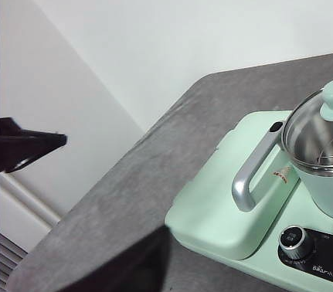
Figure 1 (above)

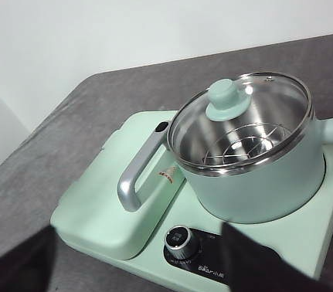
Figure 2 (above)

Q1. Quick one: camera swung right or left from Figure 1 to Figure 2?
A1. right

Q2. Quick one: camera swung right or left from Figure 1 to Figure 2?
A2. right

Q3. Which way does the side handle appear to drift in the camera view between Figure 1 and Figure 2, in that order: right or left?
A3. left

